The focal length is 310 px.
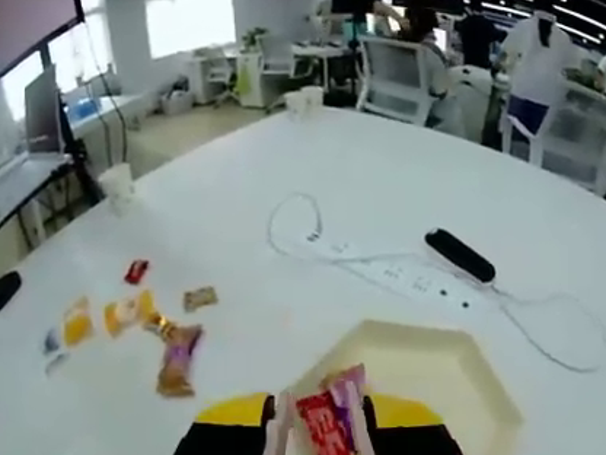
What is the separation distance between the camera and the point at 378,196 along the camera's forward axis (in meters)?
0.538

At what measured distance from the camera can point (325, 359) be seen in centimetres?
26.6

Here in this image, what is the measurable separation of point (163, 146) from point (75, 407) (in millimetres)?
3321

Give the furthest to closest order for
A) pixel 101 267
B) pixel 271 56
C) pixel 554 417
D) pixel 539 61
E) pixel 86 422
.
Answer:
pixel 271 56 → pixel 539 61 → pixel 101 267 → pixel 86 422 → pixel 554 417

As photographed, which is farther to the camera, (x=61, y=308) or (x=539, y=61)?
(x=539, y=61)

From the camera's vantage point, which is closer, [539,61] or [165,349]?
[165,349]

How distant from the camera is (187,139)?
10.458 feet

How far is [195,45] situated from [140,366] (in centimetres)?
531.1

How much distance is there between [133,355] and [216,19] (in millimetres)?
5551

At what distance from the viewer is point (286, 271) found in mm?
400

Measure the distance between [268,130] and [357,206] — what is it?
452mm

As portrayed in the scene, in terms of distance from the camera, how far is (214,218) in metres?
0.513

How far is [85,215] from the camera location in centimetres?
57.1

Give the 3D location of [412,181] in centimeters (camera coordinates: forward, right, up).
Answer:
(57.9, 21.5, 9.3)

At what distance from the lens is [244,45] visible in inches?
141.65

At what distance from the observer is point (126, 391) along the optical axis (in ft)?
0.870

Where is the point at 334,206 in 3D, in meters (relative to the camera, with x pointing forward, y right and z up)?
(0.519, 0.052, 0.036)

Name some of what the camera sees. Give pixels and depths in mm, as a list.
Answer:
- container (431,379): 258 mm
